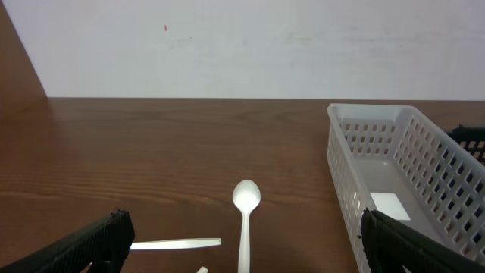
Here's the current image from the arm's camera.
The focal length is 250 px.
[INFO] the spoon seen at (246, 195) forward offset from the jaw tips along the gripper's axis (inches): 7.2
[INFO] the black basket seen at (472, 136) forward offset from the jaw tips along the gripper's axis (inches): 8.2
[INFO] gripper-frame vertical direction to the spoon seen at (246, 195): down
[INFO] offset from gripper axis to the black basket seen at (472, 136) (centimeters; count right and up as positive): (+29.0, -6.4)
